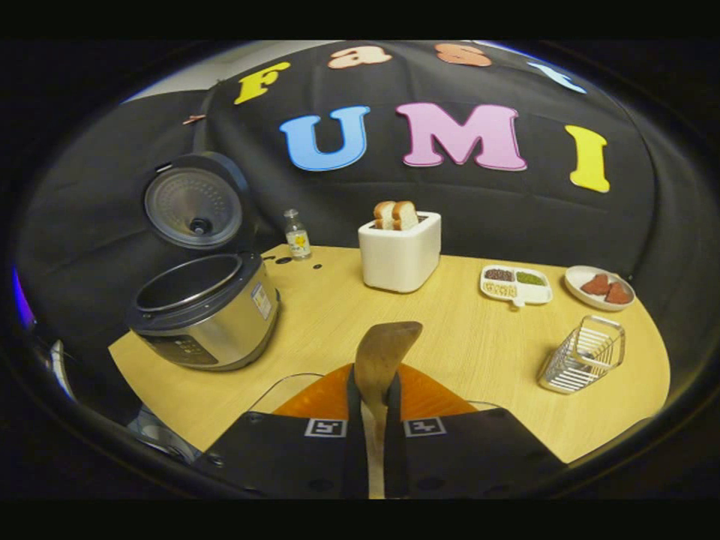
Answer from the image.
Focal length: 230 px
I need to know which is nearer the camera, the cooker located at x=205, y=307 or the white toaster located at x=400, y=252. cooker
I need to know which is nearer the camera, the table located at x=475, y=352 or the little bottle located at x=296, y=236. table
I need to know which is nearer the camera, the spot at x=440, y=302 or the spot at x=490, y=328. spot at x=490, y=328
